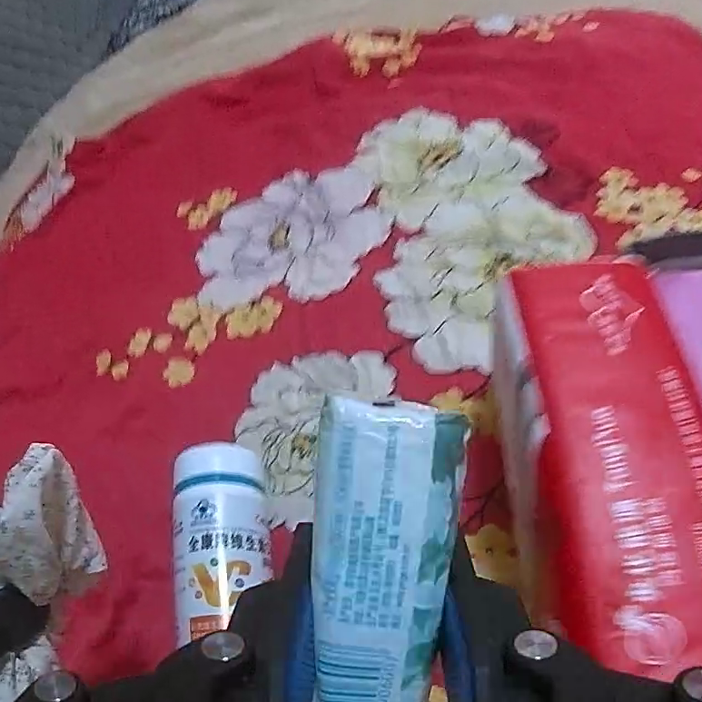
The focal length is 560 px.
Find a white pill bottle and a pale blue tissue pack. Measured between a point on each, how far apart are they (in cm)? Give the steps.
White pill bottle: pixel (213, 530), depth ≈ 24.2 cm
Pale blue tissue pack: pixel (379, 530), depth ≈ 9.2 cm
Difference across the image ≈ 8.6 cm
Depth difference = 24.2 - 9.2 = 15.0 cm
Straight-line distance = √(difference across the image² + depth difference²) = √(8.6² + 15.0²) = 17.3 cm
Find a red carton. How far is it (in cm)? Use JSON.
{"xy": [624, 485], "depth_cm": 16.8}
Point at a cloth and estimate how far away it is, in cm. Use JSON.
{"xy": [32, 522], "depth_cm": 13.1}
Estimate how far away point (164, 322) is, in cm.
39.0
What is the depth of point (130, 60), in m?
0.868
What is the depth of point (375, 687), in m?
0.092
